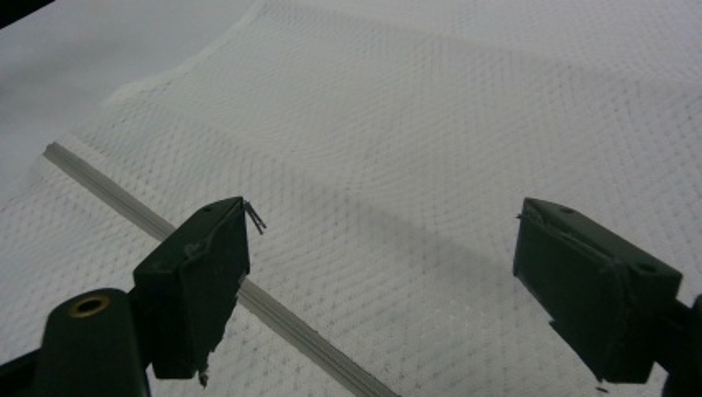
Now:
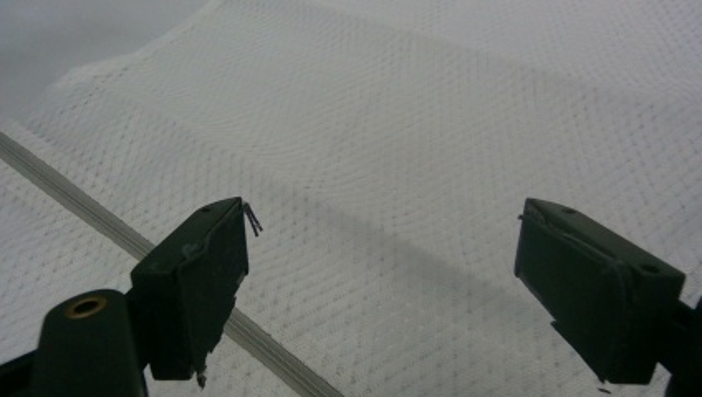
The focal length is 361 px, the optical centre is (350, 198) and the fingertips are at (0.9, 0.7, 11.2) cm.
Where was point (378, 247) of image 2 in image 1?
[420, 245]
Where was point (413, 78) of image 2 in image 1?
[445, 80]
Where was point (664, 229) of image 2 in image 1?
out of view
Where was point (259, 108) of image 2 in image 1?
[296, 114]
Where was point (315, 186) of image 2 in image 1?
[354, 187]
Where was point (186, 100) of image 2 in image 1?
[226, 109]
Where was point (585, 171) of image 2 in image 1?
[630, 165]
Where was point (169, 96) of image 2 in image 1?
[211, 107]
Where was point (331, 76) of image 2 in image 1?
[365, 82]
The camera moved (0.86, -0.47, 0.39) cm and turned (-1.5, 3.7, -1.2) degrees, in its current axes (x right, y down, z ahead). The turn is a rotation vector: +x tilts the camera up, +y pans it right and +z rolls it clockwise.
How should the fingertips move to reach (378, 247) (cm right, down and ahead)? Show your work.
Same point in image 1: (420, 245)
Lens distortion: small
Corrected for the turn = (420, 245) rotated by (1.5, -3.7, 1.2) degrees = (395, 236)
Shift in x = 395 − 378 = 17 px
Pixels from centre = 395 − 350 = 45 px
Depth = (focal length × move right − pixels from centre × move ahead) / shift = (361 × 0.86 − 45 × 0.39) / 17 = (310.46 − 17.55) / 17 = 292.91 / 17 = 17.2 cm
Right of the camera = (x − centre x) × depth / focal length = (378 − 350) × 17.2 / 361 = 1.3 cm
Down from the camera = (y − centre y) × depth / focal length = (247 − 198) × 17.2 / 361 = 2.3 cm
From the fingertips = (right, down, depth) − fingertips = (1.3, 2.3, 17.2) − (0.9, 0.7, 11.2) = (0.4, 1.6, 6.0) cm
If I closed now, would that point be between the fingertips? no
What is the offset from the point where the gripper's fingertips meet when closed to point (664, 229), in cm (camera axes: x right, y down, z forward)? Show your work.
Same point in image 1: out of view, so can't triangulate
Depth ≈ 17.5 cm
Right of the camera ≈ 15.4 cm
Down from the camera ≈ 1.5 cm
From the fingertips = (right, down, depth) − fingertips = (15.4, 1.5, 17.5) − (0.9, 0.7, 11.2) = (14.5, 0.8, 6.3) cm
If I closed now, would that point be between the fingertips? no
